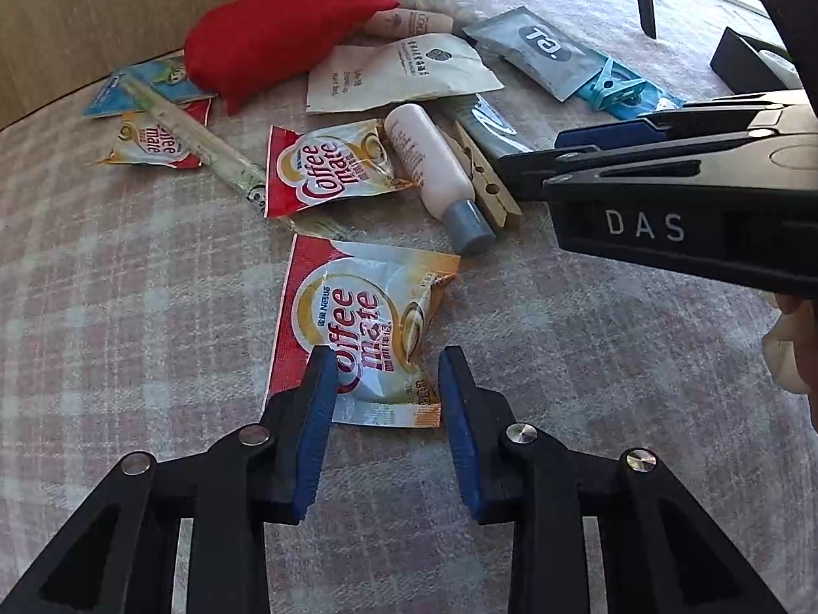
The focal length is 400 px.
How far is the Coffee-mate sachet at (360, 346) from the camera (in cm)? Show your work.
Real span ≈ 6.3 cm
Opposite edges: (351, 423), (373, 244)
Span in pixels = sqrt((373 - 351)^2 + (423 - 244)^2) = 180 px
Depth = focal length * real span / span in pixels = 400 * 6.3 / 180 = 14.0 cm
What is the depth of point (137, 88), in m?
0.207
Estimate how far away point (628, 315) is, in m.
0.139
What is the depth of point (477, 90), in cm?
17.7
